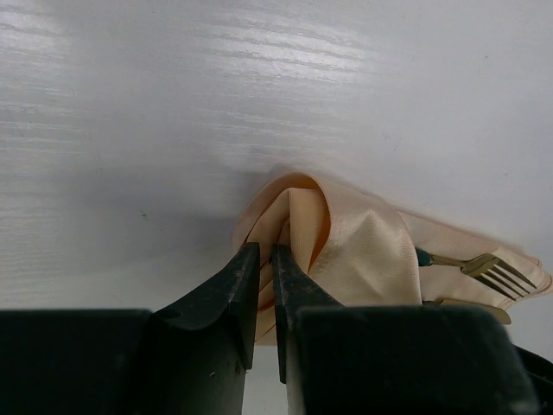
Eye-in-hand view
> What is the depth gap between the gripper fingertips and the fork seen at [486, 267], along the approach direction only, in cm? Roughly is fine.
Roughly 4 centimeters.
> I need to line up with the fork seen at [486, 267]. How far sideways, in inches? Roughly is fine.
Right 6 inches.
